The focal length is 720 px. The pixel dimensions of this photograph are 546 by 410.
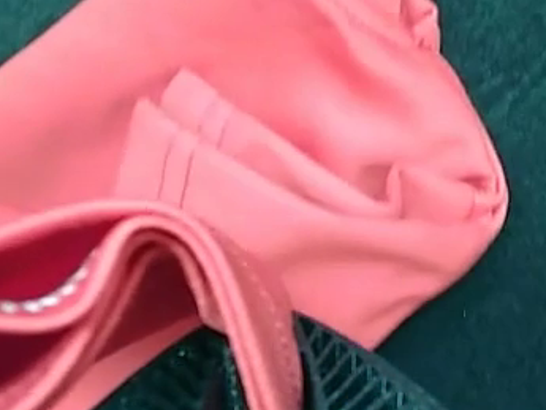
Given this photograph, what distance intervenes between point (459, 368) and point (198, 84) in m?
0.116

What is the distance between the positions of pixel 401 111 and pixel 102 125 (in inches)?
3.02

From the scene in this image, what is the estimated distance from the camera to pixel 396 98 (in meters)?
0.184

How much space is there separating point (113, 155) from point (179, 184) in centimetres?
2.0

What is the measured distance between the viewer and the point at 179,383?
111 mm

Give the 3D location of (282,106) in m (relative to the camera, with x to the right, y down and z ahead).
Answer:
(0.003, -0.025, 0.188)

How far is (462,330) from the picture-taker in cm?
21.6

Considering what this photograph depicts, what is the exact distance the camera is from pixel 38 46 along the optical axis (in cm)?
19.0

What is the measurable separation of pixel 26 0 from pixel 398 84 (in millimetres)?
97

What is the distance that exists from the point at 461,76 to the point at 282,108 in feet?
0.169

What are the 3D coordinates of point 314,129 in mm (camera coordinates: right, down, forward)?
(11, -20, 188)

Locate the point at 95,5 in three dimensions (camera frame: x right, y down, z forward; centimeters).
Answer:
(-4.5, -5.0, 18.9)

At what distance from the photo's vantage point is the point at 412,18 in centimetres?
19.0

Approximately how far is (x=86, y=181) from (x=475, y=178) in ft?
0.336

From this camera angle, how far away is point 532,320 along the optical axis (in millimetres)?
214

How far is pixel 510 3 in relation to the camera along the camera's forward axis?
19.1 centimetres

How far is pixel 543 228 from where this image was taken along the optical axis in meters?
0.208

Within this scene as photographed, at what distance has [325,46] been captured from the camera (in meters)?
0.183
